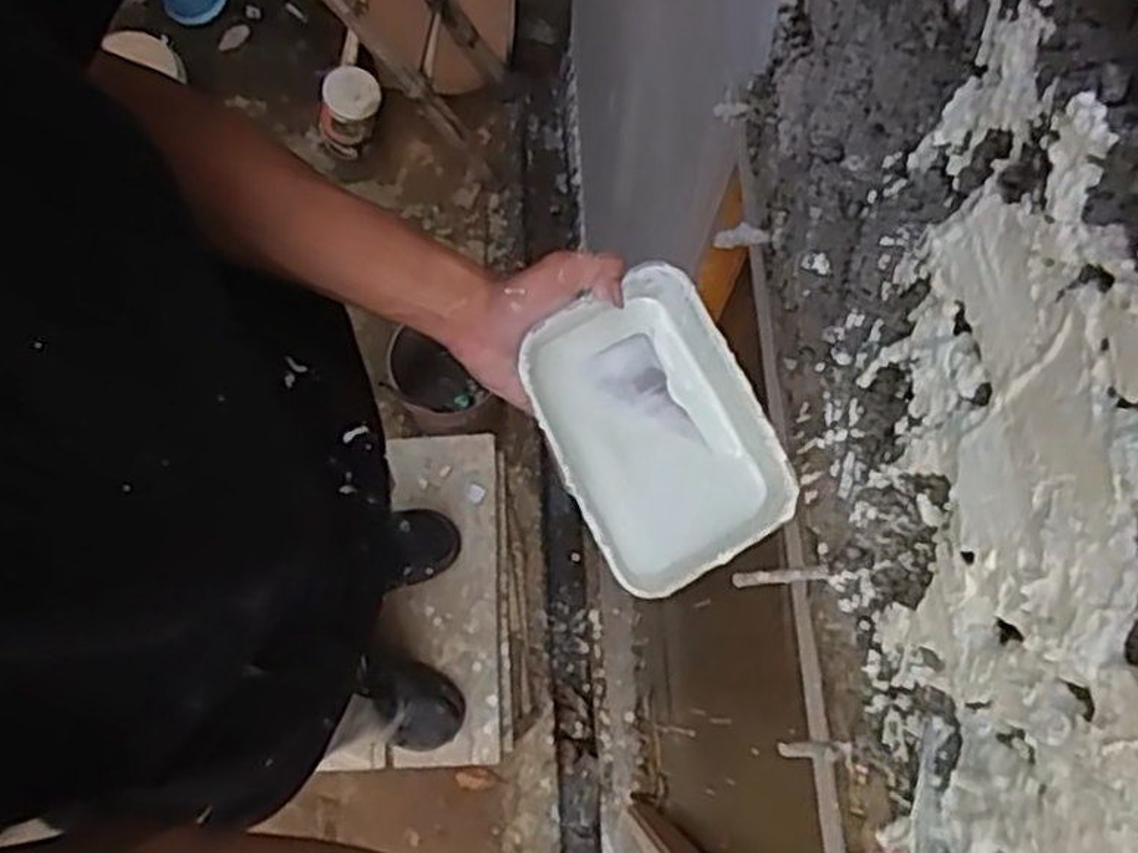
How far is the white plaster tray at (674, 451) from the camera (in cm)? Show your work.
Edges: (583, 298), (726, 563)
Real span ≈ 18.0 cm
Apparent span = √((726 - 583)² + (563 - 298)²) = 301 px
Focal length ≈ 980 px
Distance = focal length × real span / apparent span = 980 × 18.0 / 301 = 58.6 cm
